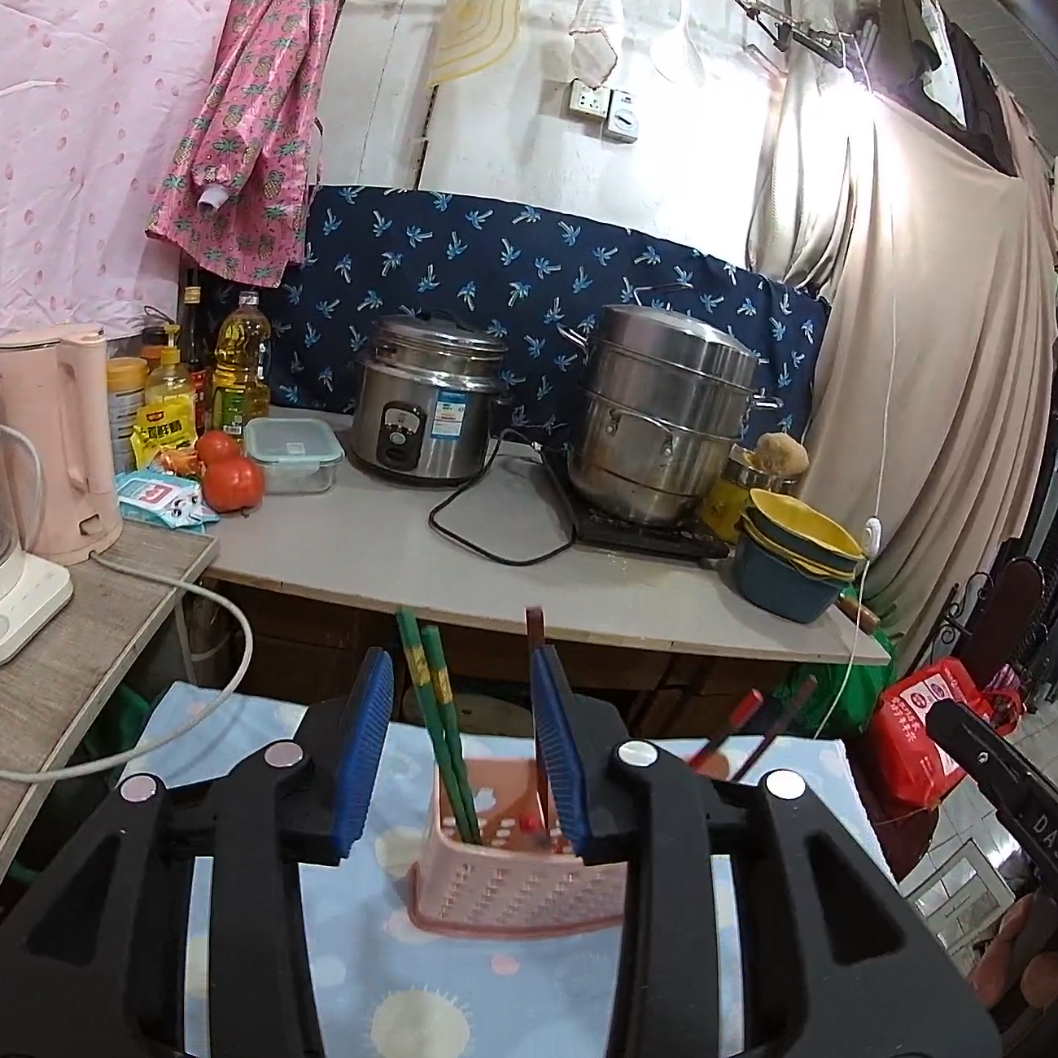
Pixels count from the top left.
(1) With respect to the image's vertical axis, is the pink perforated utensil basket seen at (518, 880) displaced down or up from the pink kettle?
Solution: down
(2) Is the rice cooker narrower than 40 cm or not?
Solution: Yes
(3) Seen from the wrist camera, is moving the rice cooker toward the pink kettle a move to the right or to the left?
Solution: left
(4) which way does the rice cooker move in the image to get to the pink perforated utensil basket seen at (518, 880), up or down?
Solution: down
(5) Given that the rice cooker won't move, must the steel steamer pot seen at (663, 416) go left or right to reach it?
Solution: left
